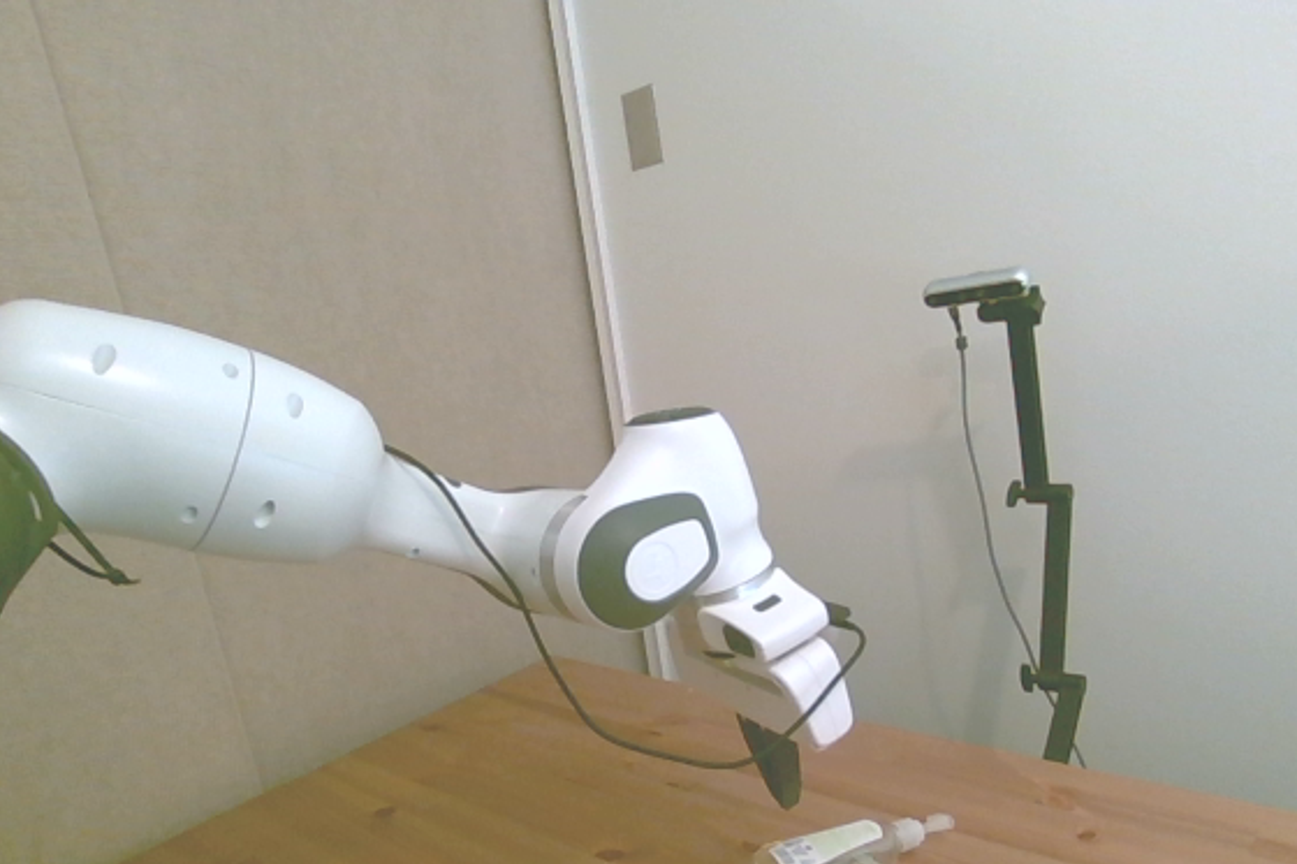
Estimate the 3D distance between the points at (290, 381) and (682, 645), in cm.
41.4
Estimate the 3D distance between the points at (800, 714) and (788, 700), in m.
0.016
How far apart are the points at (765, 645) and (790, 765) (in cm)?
16.6
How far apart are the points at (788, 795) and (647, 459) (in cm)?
32.0
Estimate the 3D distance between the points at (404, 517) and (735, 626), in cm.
23.9
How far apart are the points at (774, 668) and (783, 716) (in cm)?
5.6
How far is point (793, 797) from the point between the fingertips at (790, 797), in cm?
1.1
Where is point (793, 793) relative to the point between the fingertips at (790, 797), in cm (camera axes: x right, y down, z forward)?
0.1, -0.7, -1.3
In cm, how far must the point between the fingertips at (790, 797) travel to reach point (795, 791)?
1.5
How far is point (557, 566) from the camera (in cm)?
60.8
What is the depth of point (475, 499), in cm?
65.5
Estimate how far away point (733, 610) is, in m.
0.664
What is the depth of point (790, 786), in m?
0.762
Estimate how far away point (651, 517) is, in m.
0.597
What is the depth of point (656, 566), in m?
0.601
